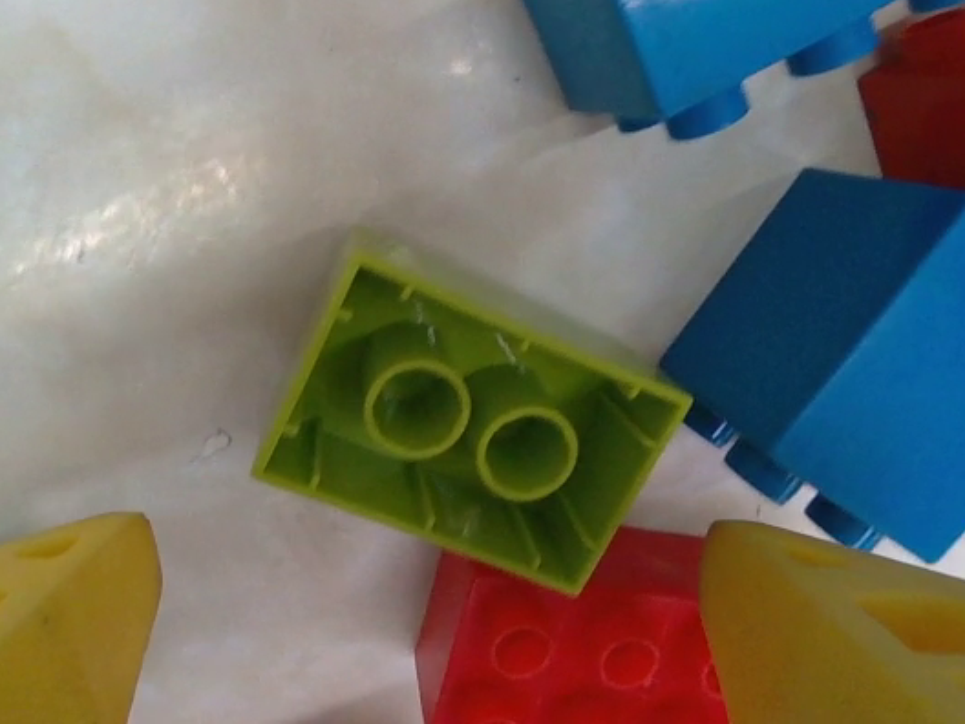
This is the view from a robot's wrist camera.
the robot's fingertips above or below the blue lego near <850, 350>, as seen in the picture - below
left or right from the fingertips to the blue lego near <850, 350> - right
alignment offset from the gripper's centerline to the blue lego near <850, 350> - right 2.0 in and up 1.1 in
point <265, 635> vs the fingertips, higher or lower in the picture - lower
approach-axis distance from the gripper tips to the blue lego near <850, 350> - 0.2 in
